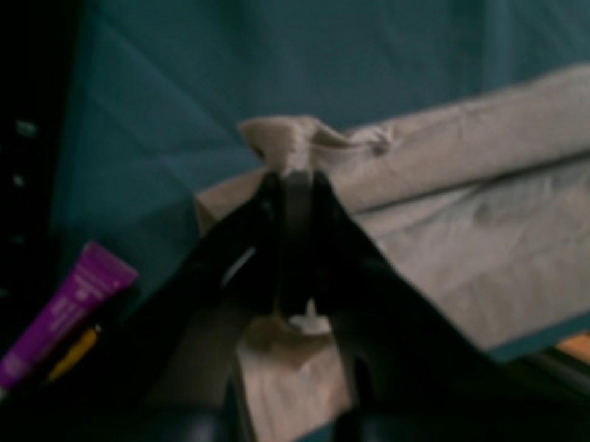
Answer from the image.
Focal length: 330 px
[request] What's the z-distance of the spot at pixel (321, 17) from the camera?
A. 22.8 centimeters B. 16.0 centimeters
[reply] B.
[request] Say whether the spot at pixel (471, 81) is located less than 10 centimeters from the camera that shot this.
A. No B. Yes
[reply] A.
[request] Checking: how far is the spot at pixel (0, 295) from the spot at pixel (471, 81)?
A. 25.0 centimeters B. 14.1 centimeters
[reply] A.
